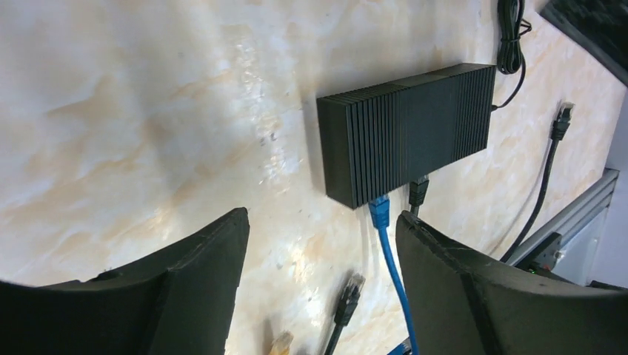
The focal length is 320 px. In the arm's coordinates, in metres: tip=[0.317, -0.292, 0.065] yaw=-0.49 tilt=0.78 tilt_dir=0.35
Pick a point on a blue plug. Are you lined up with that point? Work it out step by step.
Blue plug: at (380, 211)
Going straight down, the gripper lands at: (270, 186)
Error right in the image ≈ 0.075 m
Error up in the image ≈ -0.028 m
Image right, in the arm's axes = (cos(yaw), sin(yaw)) = (cos(-0.49), sin(-0.49)) = (0.882, -0.471)
Image up, in the arm's axes = (-sin(yaw), cos(yaw)) = (0.471, 0.882)
Move = error right × image right + error up × image up = 0.075 × (0.882, -0.471) + (-0.028) × (0.471, 0.882) = (0.053, -0.060) m
Goal = tip + move = (0.317, -0.292) + (0.053, -0.060) = (0.370, -0.352) m
Distance to move = √(0.053² + (-0.060)²) = 0.080 m
Lined up (within 0.02 m)? 0.080 ≥ 0.02, so no
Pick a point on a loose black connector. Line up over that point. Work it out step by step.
Loose black connector: at (348, 292)
Going straight down, the gripper lands at: (270, 186)
Error right in the image ≈ 0.060 m
Error up in the image ≈ -0.100 m
Image right, in the arm's axes = (cos(yaw), sin(yaw)) = (cos(-0.49), sin(-0.49)) = (0.882, -0.471)
Image up, in the arm's axes = (-sin(yaw), cos(yaw)) = (0.471, 0.882)
Move = error right × image right + error up × image up = 0.060 × (0.882, -0.471) + (-0.100) × (0.471, 0.882) = (0.006, -0.116) m
Goal = tip + move = (0.317, -0.292) + (0.006, -0.116) = (0.323, -0.408) m
Distance to move = √(0.006² + (-0.116)²) = 0.116 m
Lined up before the move (within 0.02 m)? 0.116 ≥ 0.02, so no
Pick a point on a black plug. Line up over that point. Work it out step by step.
Black plug: at (419, 191)
Going straight down, the gripper lands at: (270, 186)
Error right in the image ≈ 0.116 m
Error up in the image ≈ -0.023 m
Image right, in the arm's axes = (cos(yaw), sin(yaw)) = (cos(-0.49), sin(-0.49)) = (0.882, -0.471)
Image up, in the arm's axes = (-sin(yaw), cos(yaw)) = (0.471, 0.882)
Move = error right × image right + error up × image up = 0.116 × (0.882, -0.471) + (-0.023) × (0.471, 0.882) = (0.091, -0.075) m
Goal = tip + move = (0.317, -0.292) + (0.091, -0.075) = (0.408, -0.367) m
Distance to move = √(0.091² + (-0.075)²) = 0.118 m
Lined up before the move (within 0.02 m)? 0.118 ≥ 0.02, so no
